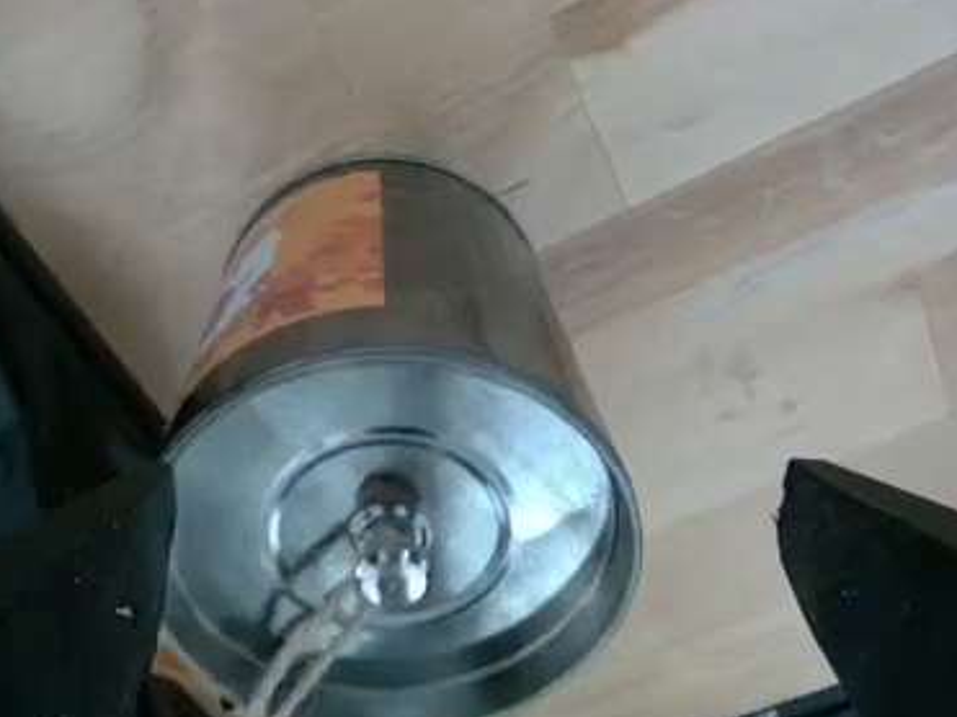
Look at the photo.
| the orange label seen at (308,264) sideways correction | left: 2.5 cm |
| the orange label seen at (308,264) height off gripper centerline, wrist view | up: 1.8 cm |
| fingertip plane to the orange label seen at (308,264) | 4.7 cm |
